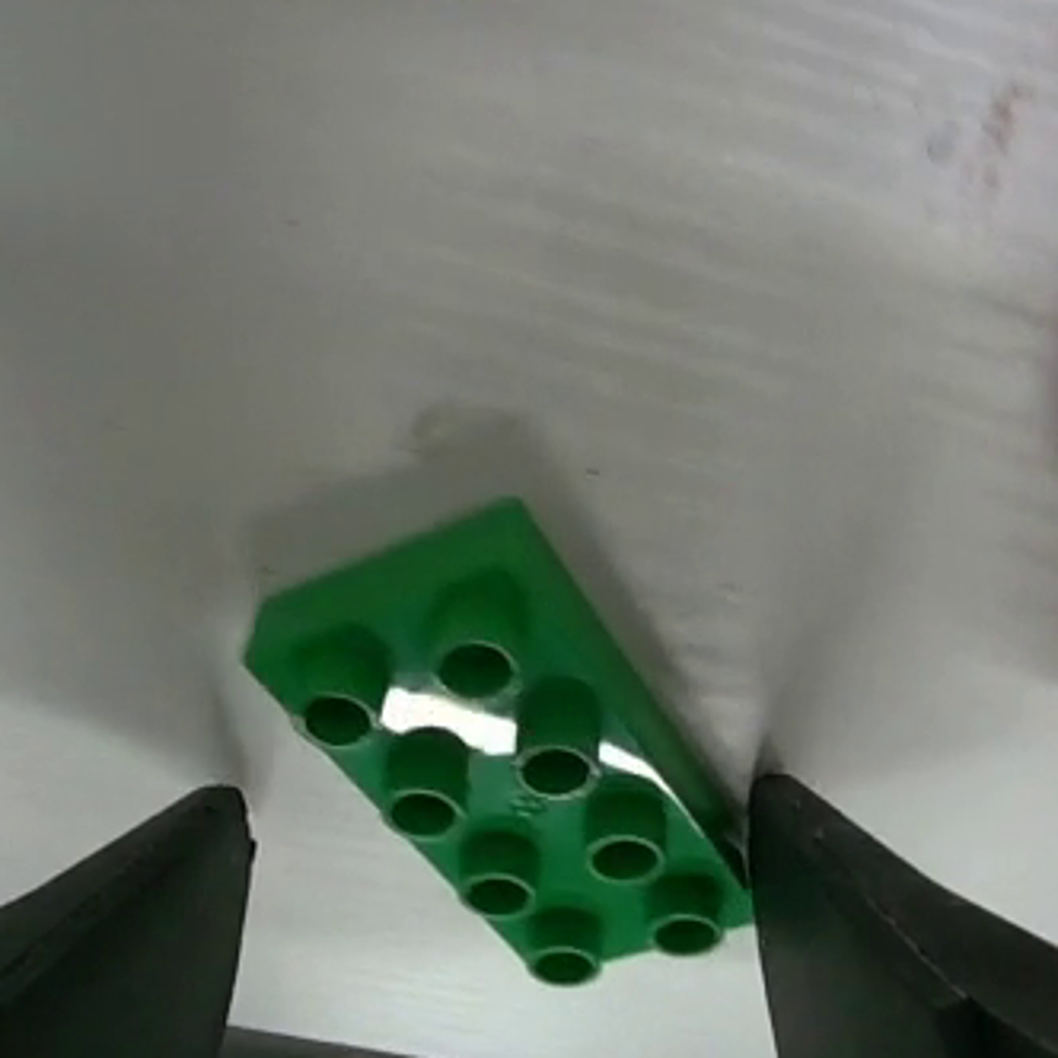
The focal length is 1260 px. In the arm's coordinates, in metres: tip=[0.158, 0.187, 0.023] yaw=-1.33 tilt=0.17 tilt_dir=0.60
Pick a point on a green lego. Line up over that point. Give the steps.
Green lego: at (447, 664)
Where the gripper would land: (497, 805)
Error right in the picture ~ -0.004 m
Error up in the picture ~ 0.028 m
Picture right, in the arm's axes = (cos(yaw), sin(yaw)) = (cos(-1.33), sin(-1.33)) = (0.238, -0.971)
Picture up, in the arm's axes = (-sin(yaw), cos(yaw)) = (0.971, 0.238)
Move = error right * picture right + error up * picture up = -0.004 * (0.238, -0.971) + 0.028 * (0.971, 0.238) = (0.026, 0.011) m
Goal = tip + move = (0.158, 0.187) + (0.026, 0.011) = (0.184, 0.198) m
Length of the move = sqrt(0.026**2 + 0.011**2) = 0.028 m
Lined up already (within 0.02 m)? 0.028 >= 0.02, so no
